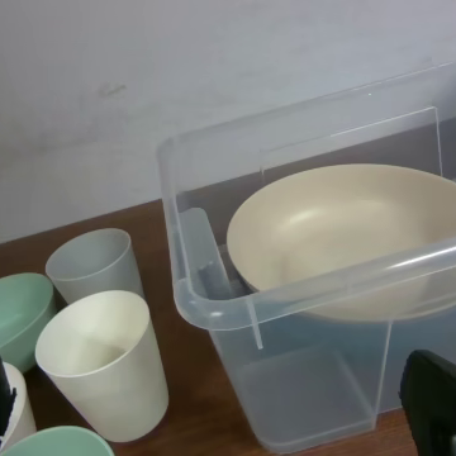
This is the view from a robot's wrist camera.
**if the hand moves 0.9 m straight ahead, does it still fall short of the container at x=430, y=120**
No

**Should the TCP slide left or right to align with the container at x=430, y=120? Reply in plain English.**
In the photo, the container at x=430, y=120 is found to the right of the gripper.

